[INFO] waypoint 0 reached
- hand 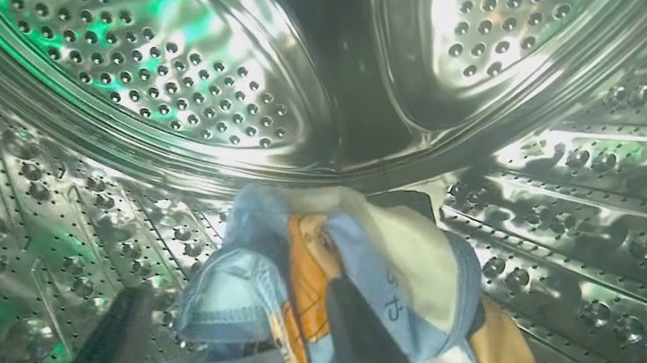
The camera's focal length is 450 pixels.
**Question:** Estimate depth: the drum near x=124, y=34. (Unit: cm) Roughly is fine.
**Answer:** 30 cm

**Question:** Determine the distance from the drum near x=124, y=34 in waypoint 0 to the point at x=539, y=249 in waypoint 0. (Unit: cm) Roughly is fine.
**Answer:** 31 cm

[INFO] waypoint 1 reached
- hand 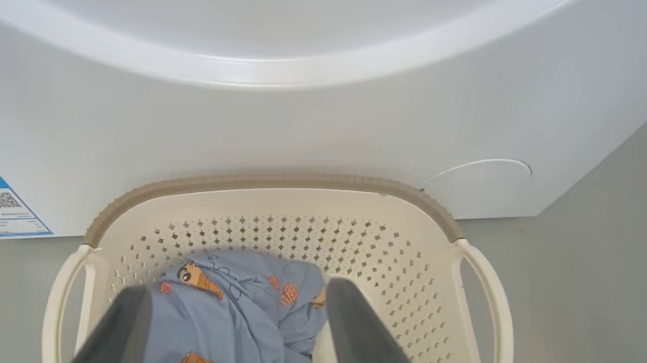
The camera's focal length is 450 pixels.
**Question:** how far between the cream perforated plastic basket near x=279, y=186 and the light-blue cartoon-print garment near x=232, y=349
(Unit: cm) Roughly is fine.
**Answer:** 14 cm

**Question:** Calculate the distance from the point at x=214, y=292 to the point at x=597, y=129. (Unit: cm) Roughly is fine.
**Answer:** 33 cm

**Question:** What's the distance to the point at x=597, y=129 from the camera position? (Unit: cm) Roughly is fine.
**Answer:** 38 cm

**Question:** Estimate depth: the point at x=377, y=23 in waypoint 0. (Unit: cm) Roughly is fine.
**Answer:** 31 cm

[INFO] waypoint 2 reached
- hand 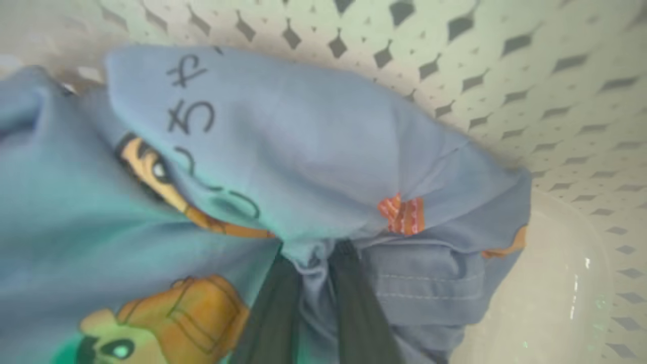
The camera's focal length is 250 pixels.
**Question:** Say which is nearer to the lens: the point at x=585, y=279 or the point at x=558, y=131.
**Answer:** the point at x=558, y=131

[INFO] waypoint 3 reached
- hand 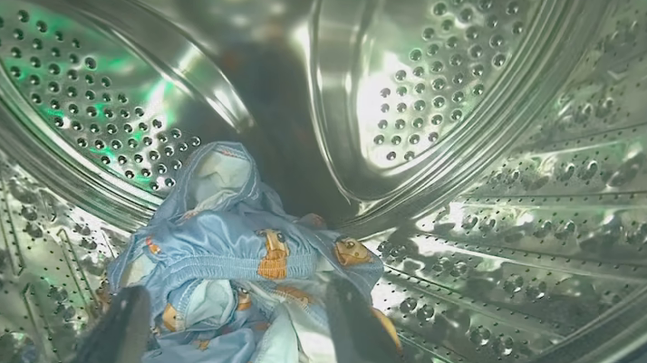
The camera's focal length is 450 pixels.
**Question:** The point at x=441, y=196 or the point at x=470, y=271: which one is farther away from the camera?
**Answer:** the point at x=441, y=196

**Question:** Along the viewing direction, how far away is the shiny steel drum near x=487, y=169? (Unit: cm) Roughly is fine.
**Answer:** 38 cm

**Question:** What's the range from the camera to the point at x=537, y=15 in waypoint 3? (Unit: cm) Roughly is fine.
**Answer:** 34 cm

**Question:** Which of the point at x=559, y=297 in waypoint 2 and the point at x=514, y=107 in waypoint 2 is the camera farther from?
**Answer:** the point at x=559, y=297 in waypoint 2

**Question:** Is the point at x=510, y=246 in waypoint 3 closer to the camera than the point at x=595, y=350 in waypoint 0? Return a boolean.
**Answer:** false

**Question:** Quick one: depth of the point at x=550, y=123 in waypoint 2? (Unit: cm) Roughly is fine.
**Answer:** 7 cm

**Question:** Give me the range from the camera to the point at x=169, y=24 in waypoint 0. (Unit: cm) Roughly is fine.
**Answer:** 30 cm

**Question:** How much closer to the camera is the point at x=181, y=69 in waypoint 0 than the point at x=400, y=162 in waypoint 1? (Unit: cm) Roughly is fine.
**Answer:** 6 cm

